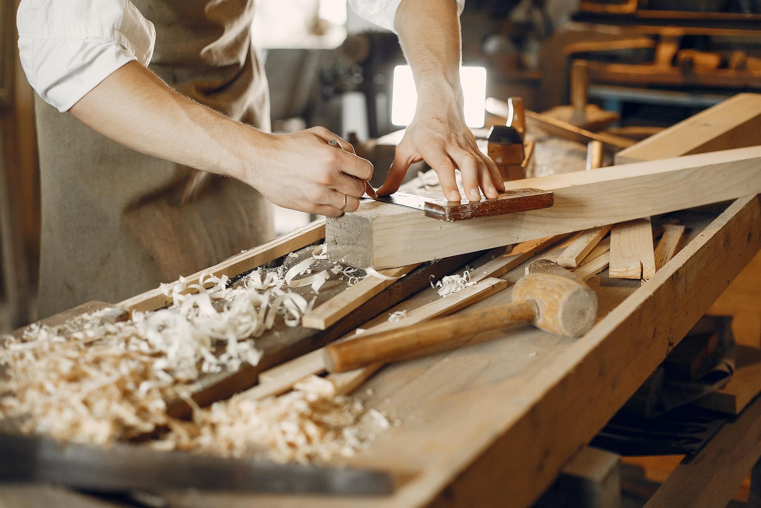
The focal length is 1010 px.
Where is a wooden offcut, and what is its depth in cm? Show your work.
Location: (632, 250)
Endpoints: (630, 278), (634, 220)
Size in the image = sqrt((634 - 630)**2 + (278 - 220)**2) = 58 px
Real size ~ 7.5 cm
Distance from the camera = focal length * real size / size in the image = 1010 * 7.5 / 58 = 130.6 cm
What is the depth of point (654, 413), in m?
1.56
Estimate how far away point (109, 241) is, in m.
1.63
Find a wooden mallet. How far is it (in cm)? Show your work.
Location: (450, 330)
Endpoints: (325, 360), (594, 294)
Size in the image = sqrt((594 - 325)**2 + (360 - 294)**2) = 277 px
Real size ~ 29.4 cm
Distance from the camera = focal length * real size / size in the image = 1010 * 29.4 / 277 = 107.2 cm
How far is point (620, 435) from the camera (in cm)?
150.2
